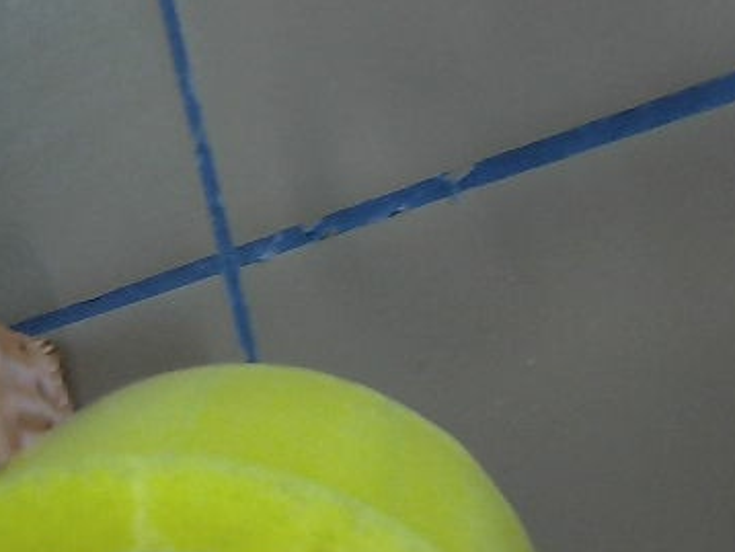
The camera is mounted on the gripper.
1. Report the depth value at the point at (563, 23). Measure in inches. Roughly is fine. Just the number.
14
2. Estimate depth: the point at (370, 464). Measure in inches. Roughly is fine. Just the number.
5
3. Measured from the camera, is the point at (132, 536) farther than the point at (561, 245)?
no
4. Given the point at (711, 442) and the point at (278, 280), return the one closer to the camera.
point at (711, 442)
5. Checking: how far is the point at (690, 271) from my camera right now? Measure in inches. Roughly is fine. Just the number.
13
